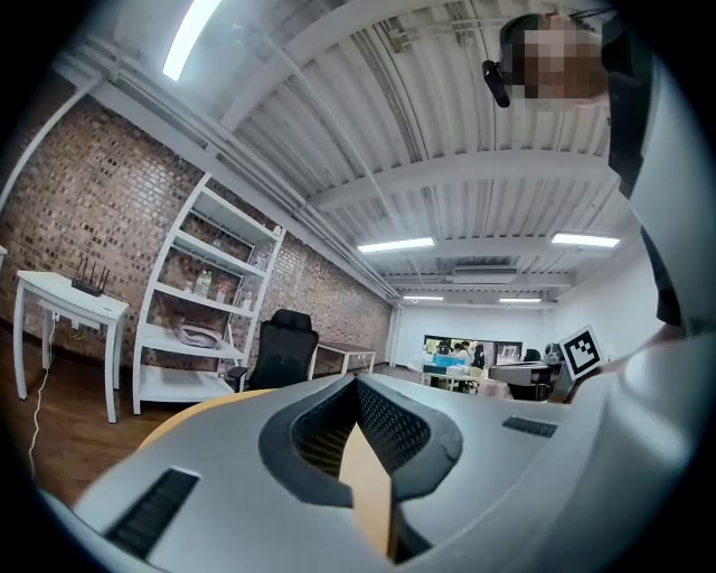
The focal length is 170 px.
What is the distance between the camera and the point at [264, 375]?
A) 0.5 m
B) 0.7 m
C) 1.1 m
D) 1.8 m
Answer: C
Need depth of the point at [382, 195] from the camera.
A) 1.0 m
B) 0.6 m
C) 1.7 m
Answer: C
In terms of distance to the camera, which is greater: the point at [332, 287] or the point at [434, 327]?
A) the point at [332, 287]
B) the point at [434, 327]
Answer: B
